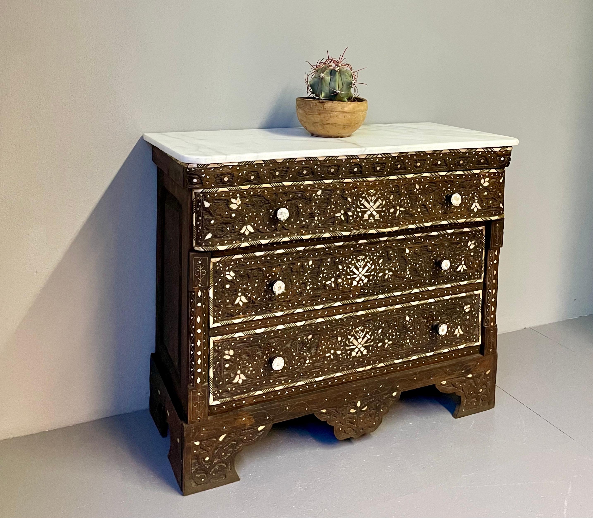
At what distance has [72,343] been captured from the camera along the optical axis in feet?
7.14

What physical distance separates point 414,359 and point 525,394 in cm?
59

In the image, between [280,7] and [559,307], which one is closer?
[280,7]

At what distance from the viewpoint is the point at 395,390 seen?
218 cm

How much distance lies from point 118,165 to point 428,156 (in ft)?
3.24

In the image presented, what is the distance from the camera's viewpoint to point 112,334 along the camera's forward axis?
2236 millimetres

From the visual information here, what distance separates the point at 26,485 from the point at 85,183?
928 mm

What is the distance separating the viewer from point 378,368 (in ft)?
7.05

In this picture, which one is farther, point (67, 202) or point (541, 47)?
point (541, 47)

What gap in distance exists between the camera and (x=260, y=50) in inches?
86.4

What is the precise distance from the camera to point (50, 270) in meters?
2.09

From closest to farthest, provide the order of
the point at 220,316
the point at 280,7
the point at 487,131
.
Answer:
1. the point at 220,316
2. the point at 280,7
3. the point at 487,131

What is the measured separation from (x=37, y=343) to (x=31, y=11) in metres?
1.03

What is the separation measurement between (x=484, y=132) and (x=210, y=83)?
3.63 ft

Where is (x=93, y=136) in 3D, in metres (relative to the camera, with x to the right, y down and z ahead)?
(-0.64, -0.38, 2.04)

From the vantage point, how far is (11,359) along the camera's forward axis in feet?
6.91

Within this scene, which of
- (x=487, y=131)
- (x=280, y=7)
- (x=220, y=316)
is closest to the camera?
(x=220, y=316)

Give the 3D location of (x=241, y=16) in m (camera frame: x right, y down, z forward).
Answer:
(-0.18, -0.80, 2.14)

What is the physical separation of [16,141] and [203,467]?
1.12 meters

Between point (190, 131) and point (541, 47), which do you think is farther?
point (541, 47)

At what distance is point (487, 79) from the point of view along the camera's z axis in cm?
264

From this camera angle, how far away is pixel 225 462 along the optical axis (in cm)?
194

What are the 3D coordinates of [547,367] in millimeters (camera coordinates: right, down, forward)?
(1058, 455, 2734)
